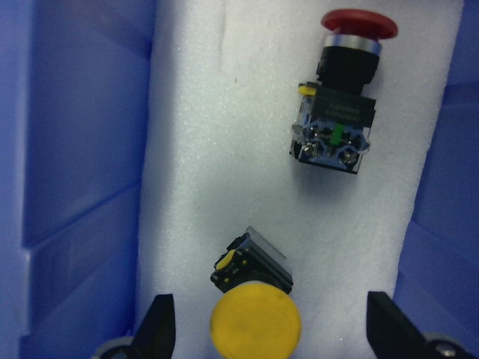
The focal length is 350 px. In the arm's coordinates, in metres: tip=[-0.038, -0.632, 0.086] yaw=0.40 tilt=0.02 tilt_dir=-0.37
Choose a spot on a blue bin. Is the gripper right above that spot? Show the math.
Blue bin: pixel (75, 56)
Spot straight below the gripper: (268, 305)
Offset right in the image ≈ -0.071 m
Offset up in the image ≈ 0.108 m
Image right, in the arm's axes = (cos(yaw), sin(yaw)) = (cos(0.40), sin(0.40)) = (0.921, 0.389)
Image up, in the arm's axes = (-sin(yaw), cos(yaw)) = (-0.389, 0.921)
Move = offset right × image right + offset up × image up = -0.071 × (0.921, 0.389) + 0.108 × (-0.389, 0.921) = (-0.107, 0.072) m
Goal = tip + move = (-0.038, -0.632) + (-0.107, 0.072) = (-0.145, -0.560) m
Distance to move = √((-0.107)² + 0.072²) = 0.129 m
Lined up (within 0.02 m)? 0.129 ≥ 0.02, so no
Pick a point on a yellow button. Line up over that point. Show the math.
Yellow button: pixel (255, 324)
Spot straight below the gripper: (268, 305)
Offset right in the image ≈ -0.007 m
Offset up in the image ≈ 0.001 m
Image right, in the arm's axes = (cos(yaw), sin(yaw)) = (cos(0.40), sin(0.40)) = (0.921, 0.389)
Image up, in the arm's axes = (-sin(yaw), cos(yaw)) = (-0.389, 0.921)
Move = offset right × image right + offset up × image up = -0.007 × (0.921, 0.389) + 0.001 × (-0.389, 0.921) = (-0.007, -0.002) m
Goal = tip + move = (-0.038, -0.632) + (-0.007, -0.002) = (-0.045, -0.634) m
Distance to move = √((-0.007)² + (-0.002)²) = 0.007 m
Lined up already (within 0.02 m)? 0.007 < 0.02, so yes
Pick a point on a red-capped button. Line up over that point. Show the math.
Red-capped button: pixel (371, 25)
Spot straight below the gripper: (268, 305)
Offset right in the image ≈ 0.054 m
Offset up in the image ≈ 0.131 m
Image right, in the arm's axes = (cos(yaw), sin(yaw)) = (cos(0.40), sin(0.40)) = (0.921, 0.389)
Image up, in the arm's axes = (-sin(yaw), cos(yaw)) = (-0.389, 0.921)
Move = offset right × image right + offset up × image up = 0.054 × (0.921, 0.389) + 0.131 × (-0.389, 0.921) = (-0.001, 0.142) m
Goal = tip + move = (-0.038, -0.632) + (-0.001, 0.142) = (-0.039, -0.490) m
Distance to move = √((-0.001)² + 0.142²) = 0.142 m
Lined up already (within 0.02 m)? 0.142 ≥ 0.02, so no
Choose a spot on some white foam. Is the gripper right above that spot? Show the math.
White foam: pixel (232, 60)
Spot straight below the gripper: (268, 305)
Offset right in the image ≈ -0.016 m
Offset up in the image ≈ 0.122 m
Image right, in the arm's axes = (cos(yaw), sin(yaw)) = (cos(0.40), sin(0.40)) = (0.921, 0.389)
Image up, in the arm's axes = (-sin(yaw), cos(yaw)) = (-0.389, 0.921)
Move = offset right × image right + offset up × image up = -0.016 × (0.921, 0.389) + 0.122 × (-0.389, 0.921) = (-0.062, 0.106) m
Goal = tip + move = (-0.038, -0.632) + (-0.062, 0.106) = (-0.100, -0.526) m
Distance to move = √((-0.062)² + 0.106²) = 0.123 m
Lined up (within 0.02 m)? 0.123 ≥ 0.02, so no
